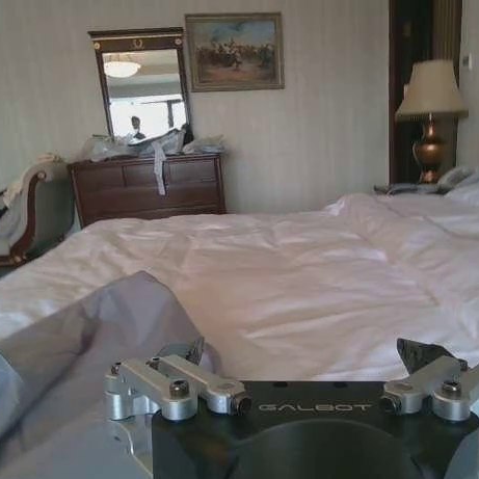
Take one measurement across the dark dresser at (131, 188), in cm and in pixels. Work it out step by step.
Physical size ≈ 114.6 cm
Edges: (75, 194), (221, 181)
Size in the image = √((221 - 75)² + (194 - 181)²) = 147 px
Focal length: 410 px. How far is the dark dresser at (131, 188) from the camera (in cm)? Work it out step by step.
Depth = focal length × physical size / size in the image = 410 × 114.6 / 147 = 319.6 cm
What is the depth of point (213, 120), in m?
3.611
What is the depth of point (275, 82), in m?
3.585
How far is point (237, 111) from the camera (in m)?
3.616
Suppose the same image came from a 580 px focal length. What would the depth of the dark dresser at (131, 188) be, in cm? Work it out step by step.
Depth = focal length × physical size / size in the image = 580 × 114.6 / 147 = 452.2 cm
